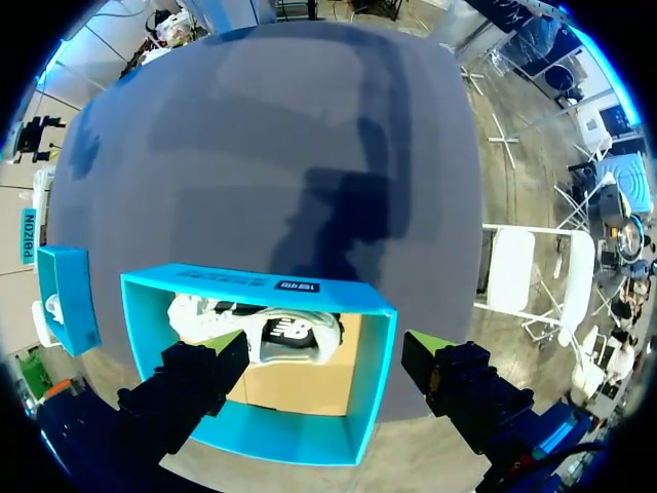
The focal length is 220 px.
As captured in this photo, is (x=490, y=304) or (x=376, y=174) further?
(x=490, y=304)

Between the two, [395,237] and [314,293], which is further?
[395,237]

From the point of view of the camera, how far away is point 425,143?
0.341m

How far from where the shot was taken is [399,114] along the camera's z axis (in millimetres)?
337

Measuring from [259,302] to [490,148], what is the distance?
1.705 metres

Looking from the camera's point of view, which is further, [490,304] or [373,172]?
[490,304]

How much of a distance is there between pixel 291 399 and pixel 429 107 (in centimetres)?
65.3

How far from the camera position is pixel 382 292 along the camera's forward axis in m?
0.352

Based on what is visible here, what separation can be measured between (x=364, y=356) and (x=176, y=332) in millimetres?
363

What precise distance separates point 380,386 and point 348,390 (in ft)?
0.584

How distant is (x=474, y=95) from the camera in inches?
41.64

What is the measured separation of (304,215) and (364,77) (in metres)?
0.316

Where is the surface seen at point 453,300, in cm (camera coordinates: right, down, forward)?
(24.2, 9.4, 35.7)

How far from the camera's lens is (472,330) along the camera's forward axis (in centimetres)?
115.7

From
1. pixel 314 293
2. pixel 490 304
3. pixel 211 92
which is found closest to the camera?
pixel 314 293

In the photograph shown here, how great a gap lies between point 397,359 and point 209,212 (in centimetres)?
43.9

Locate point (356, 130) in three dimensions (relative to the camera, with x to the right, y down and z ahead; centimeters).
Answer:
(5.3, -21.2, 33.8)

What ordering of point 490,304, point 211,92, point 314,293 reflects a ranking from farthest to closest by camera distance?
point 490,304
point 211,92
point 314,293

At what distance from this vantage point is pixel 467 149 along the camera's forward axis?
343mm

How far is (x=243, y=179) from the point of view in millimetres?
339

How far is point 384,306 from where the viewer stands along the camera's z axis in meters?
0.221

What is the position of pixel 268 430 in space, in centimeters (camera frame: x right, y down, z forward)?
(-10.7, 33.0, 28.7)

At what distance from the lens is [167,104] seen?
32.4 centimetres
